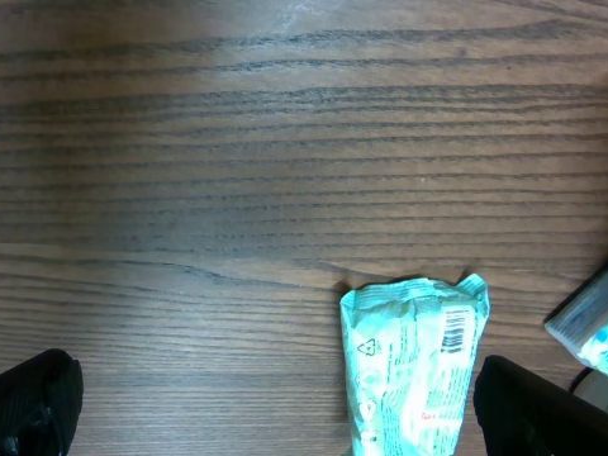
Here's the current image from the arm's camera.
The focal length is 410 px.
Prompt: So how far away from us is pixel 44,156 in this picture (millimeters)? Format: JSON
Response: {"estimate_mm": 152}

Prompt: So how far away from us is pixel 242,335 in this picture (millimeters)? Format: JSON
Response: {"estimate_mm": 211}

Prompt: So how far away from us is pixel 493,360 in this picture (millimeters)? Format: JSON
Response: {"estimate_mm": 94}

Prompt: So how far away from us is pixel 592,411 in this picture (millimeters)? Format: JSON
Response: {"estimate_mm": 71}

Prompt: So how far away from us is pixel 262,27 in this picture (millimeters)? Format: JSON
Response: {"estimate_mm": 151}

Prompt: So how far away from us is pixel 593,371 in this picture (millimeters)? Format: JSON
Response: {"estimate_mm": 284}

